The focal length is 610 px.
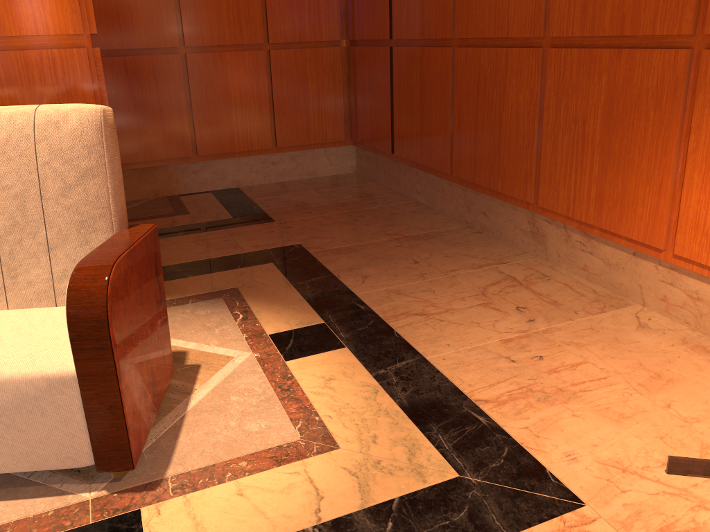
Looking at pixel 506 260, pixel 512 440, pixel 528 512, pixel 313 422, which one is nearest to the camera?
pixel 528 512

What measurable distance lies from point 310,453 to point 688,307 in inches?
63.1

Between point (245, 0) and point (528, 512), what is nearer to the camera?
point (528, 512)

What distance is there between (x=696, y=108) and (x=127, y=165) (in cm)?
375

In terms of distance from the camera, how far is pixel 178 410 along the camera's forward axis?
1991 millimetres

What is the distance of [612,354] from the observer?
2232 mm

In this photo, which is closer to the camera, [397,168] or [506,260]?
[506,260]

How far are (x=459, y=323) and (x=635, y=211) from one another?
2.79ft

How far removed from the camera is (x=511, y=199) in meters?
3.29

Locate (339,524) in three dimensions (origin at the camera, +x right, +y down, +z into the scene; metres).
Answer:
(-0.04, 0.69, 1.50)

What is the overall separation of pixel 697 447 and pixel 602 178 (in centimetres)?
125

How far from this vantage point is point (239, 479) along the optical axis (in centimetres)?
167

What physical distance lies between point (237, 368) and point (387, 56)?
9.22 ft

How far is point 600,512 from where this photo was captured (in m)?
1.51

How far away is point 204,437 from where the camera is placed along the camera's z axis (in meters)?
1.85

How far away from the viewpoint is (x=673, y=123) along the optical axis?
2272mm

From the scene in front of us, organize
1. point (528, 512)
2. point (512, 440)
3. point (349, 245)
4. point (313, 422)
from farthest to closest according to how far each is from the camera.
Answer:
point (349, 245) > point (313, 422) > point (512, 440) > point (528, 512)

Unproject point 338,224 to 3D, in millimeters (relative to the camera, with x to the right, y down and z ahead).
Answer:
(-107, -105, 3874)

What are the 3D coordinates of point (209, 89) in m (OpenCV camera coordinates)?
(-1.09, -1.14, 4.60)

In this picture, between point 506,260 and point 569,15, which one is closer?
point 569,15

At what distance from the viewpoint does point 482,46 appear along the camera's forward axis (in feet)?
10.9

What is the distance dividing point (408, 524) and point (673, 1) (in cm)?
198

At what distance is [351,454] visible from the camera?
5.75 feet
